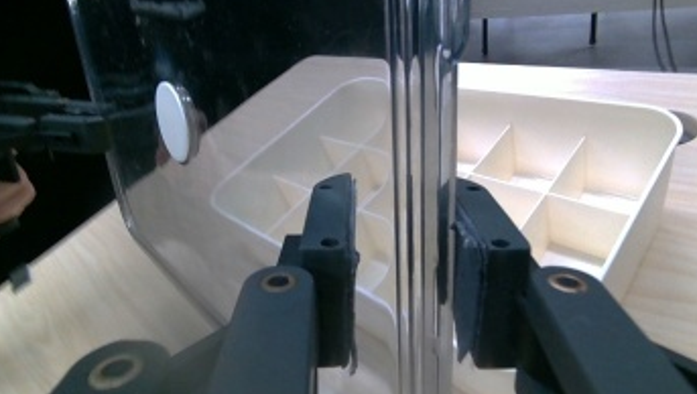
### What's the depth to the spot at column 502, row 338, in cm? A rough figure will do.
Maybe 8 centimetres.

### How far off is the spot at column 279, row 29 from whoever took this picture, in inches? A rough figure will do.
Roughly 6 inches.

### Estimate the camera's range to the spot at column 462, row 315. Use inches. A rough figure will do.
Looks like 3 inches.

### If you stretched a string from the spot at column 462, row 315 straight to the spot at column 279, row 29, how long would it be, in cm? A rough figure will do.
Just about 11 centimetres.

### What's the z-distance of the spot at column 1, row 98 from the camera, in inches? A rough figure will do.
Maybe 12 inches.

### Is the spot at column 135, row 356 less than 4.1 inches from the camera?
Yes.

